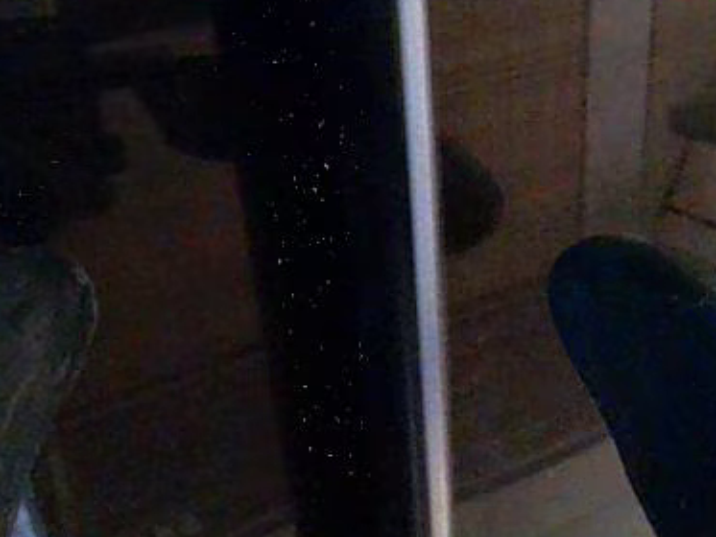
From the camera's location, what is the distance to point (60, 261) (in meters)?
0.093

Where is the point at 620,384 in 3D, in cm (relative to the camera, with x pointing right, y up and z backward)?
(2.9, -1.3, -9.1)

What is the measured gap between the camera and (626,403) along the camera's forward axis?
0.090m

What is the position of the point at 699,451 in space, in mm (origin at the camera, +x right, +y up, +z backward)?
(32, -17, -77)

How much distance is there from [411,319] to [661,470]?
0.046 meters

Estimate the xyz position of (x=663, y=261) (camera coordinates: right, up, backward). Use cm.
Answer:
(3.4, 0.1, -8.9)

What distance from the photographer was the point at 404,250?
0.379 feet

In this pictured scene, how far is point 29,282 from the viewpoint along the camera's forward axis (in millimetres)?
82

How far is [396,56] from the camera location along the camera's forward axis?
103 mm

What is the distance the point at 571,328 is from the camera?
103 mm

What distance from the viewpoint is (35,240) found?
114 mm

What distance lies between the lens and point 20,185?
0.360 ft

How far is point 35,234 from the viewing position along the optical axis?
114 millimetres

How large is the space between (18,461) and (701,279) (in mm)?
71
